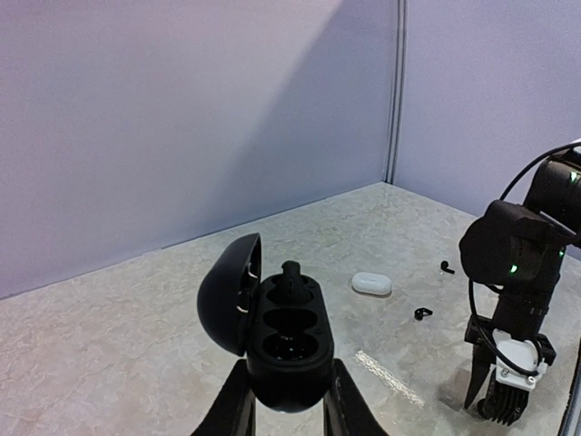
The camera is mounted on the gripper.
Taking depth into account, point 39,75 and point 121,34 are 0.16 metres apart.
The camera sees point 21,184 at a depth of 0.40 metres.
As the crow flies, point 449,320 to point 502,291 is 0.19 metres.
From the viewpoint of this photo, point 502,291 is 0.25 metres away.
Point 137,292 and point 21,184 sit about 0.29 metres from each other.
